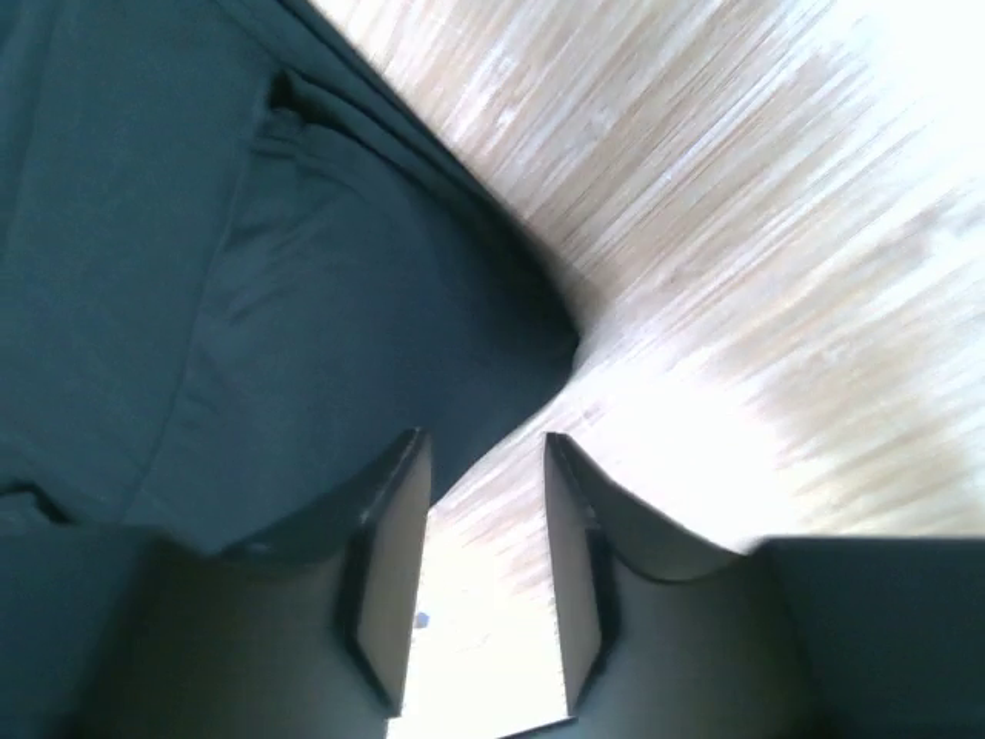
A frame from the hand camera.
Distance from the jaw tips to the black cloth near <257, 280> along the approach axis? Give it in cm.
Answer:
Close to 8.5 cm.
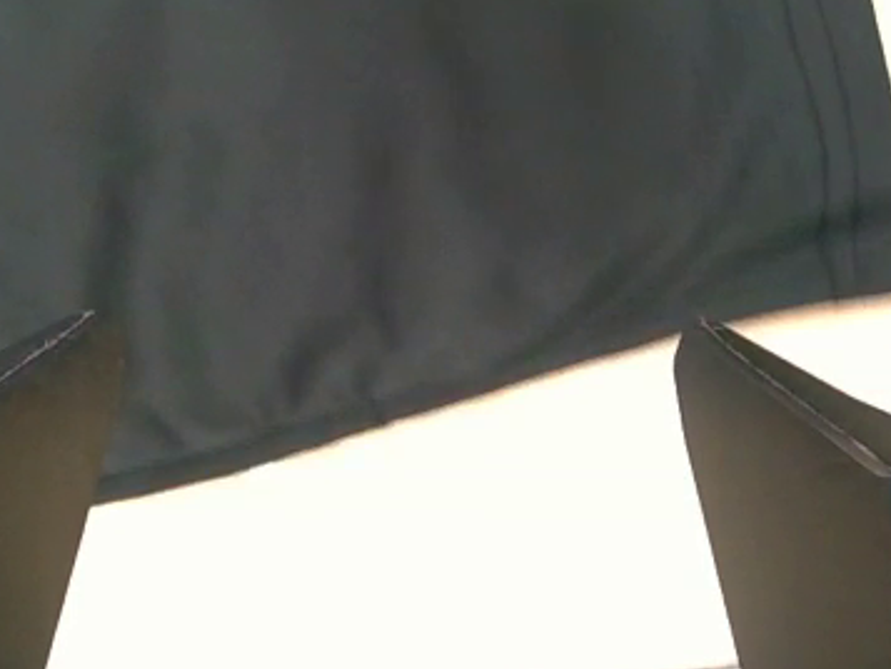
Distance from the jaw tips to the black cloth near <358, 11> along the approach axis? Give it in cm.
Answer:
Close to 11.7 cm.
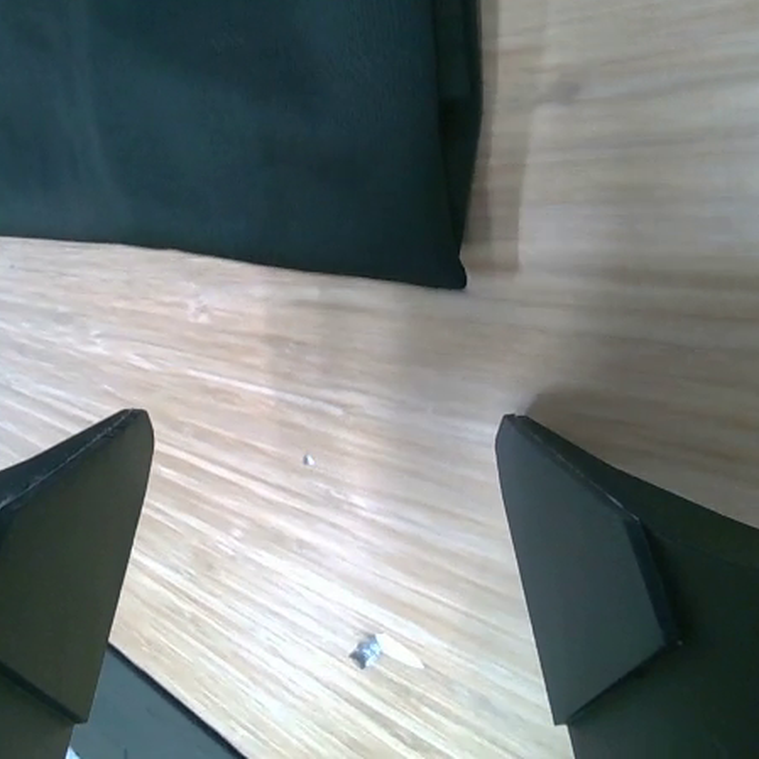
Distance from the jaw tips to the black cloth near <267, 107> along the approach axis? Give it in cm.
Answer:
Close to 7.0 cm.
